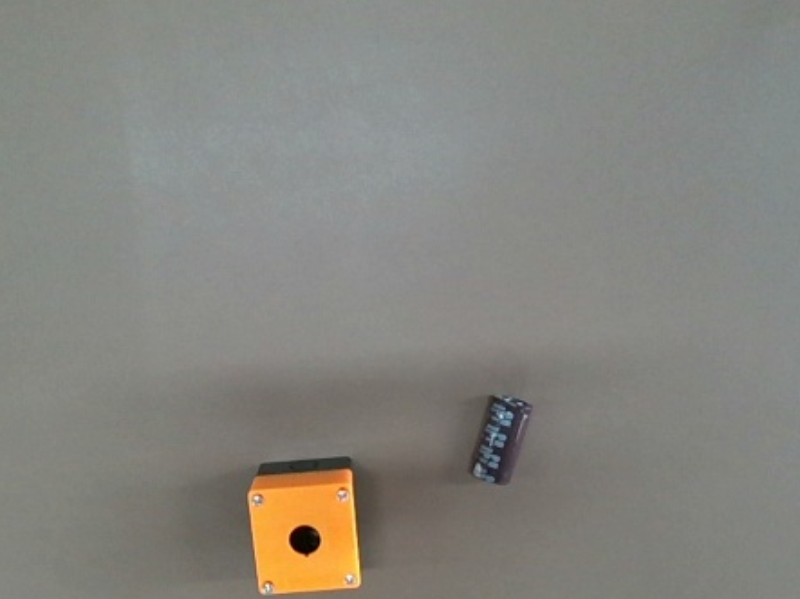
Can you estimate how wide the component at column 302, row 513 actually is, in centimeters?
About 7.1 centimeters
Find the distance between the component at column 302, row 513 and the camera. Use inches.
About 18.9 inches
